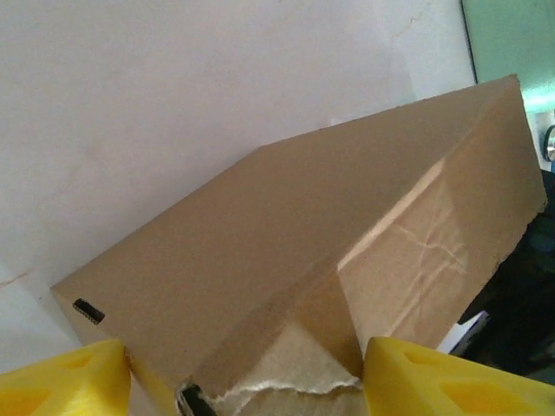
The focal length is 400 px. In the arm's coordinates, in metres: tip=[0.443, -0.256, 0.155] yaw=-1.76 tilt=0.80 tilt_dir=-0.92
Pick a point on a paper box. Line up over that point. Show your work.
Paper box: pixel (322, 242)
Going straight down, the gripper lands at: (246, 360)
Offset right in the image ~ 0.015 m
Offset up in the image ~ 0.027 m
Image right, in the arm's axes = (cos(yaw), sin(yaw)) = (cos(-1.76), sin(-1.76)) = (-0.188, -0.982)
Image up, in the arm's axes = (-sin(yaw), cos(yaw)) = (0.982, -0.188)
Move = offset right * image right + offset up * image up = 0.015 * (-0.188, -0.982) + 0.027 * (0.982, -0.188) = (0.024, -0.020) m
Target = tip + move = (0.443, -0.256) + (0.024, -0.020) = (0.467, -0.276) m
Length of the move = sqrt(0.024**2 + (-0.020)**2) = 0.031 m
Lined up before moving (within 0.02 m)? 0.031 >= 0.02, so no
